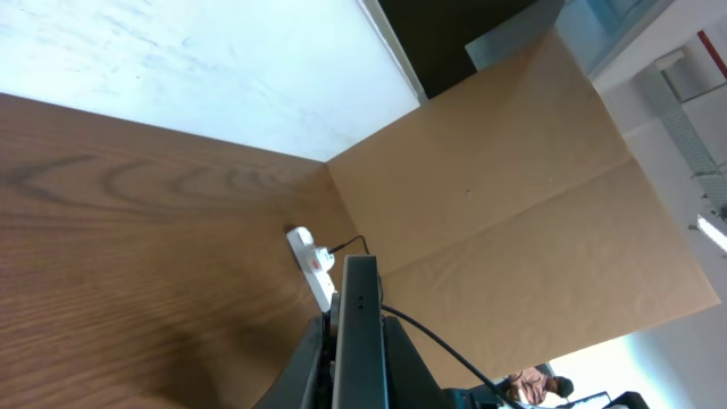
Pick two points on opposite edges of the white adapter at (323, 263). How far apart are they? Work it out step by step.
Real span ≈ 6.8 cm
Edges: (304, 273), (334, 259)
Span in pixels = √((334 - 304)² + (273 - 259)²) = 33 px
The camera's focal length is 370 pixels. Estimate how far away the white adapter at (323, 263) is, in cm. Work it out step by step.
Depth = focal length × real span / span in pixels = 370 × 6.8 / 33 = 76.2 cm
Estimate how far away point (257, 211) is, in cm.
72.6
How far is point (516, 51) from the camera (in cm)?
102.0
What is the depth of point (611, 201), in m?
0.955
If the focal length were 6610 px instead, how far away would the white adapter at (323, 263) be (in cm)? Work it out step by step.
Depth = focal length × real span / span in pixels = 6610 × 6.8 / 33 = 1362.1 cm
